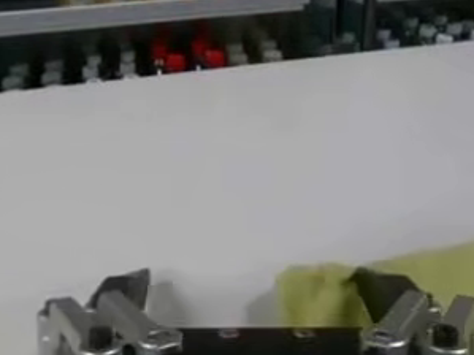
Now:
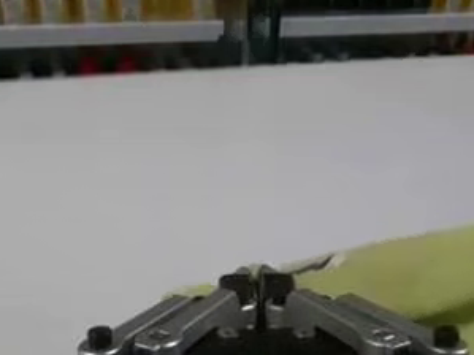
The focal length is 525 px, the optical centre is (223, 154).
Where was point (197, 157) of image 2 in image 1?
[336, 194]
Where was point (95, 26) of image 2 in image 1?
[167, 0]
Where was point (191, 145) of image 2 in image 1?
[323, 173]
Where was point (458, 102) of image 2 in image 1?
out of view
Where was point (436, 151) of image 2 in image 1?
out of view
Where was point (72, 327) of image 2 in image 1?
out of view
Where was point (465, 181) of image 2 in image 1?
out of view
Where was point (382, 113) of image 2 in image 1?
out of view
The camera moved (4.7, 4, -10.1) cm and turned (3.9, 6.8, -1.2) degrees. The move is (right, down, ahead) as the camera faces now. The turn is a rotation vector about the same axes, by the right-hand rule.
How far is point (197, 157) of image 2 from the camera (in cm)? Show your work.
In image 1: (336, 194)
Lens distortion: small
Corrected for the turn = (336, 194) rotated by (-3.9, -6.8, 1.2) degrees = (272, 231)
Parallax in x = 272 - 197 = 75 px
Pixels from centre = 272 - 223 = 49 px
Depth = (focal length * move right - pixels from centre * move ahead) / parallax = (525 * 4.7 - 49 * (-10.1)) / 75 = (2467.5 - (-494.9)) / 75 = 2962.4 / 75 = 39.5 cm
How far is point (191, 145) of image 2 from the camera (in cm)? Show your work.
In image 1: (323, 173)
Lens distortion: small
Corrected for the turn = (323, 173) rotated by (-3.9, -6.8, 1.2) degrees = (259, 210)
Parallax in x = 259 - 191 = 68 px
Pixels from centre = 259 - 223 = 36 px
Depth = (focal length * move right - pixels from centre * move ahead) / parallax = (525 * 4.7 - 36 * (-10.1)) / 68 = (2467.5 - (-363.6)) / 68 = 2831.1 / 68 = 41.6 cm
